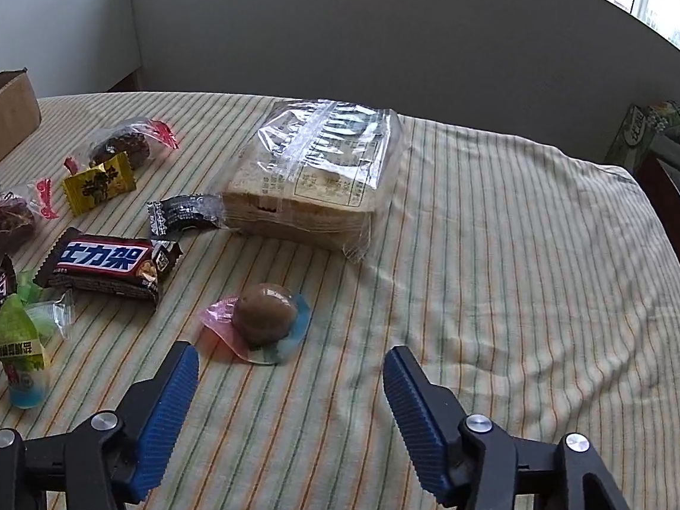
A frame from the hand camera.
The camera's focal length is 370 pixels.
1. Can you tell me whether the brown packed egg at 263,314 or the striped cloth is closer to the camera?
The brown packed egg
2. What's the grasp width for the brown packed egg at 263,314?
3 centimetres
